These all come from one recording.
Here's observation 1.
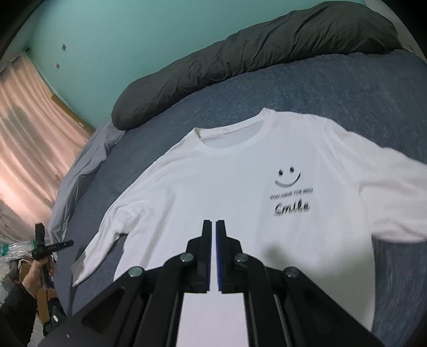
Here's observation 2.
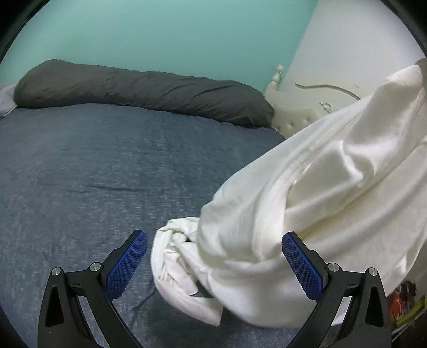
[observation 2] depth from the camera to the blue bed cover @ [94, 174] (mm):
356
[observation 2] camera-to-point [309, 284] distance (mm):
65
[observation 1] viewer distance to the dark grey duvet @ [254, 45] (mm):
490
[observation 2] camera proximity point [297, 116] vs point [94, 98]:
point [94, 98]
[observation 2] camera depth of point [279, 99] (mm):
1105
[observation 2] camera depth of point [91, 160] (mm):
387
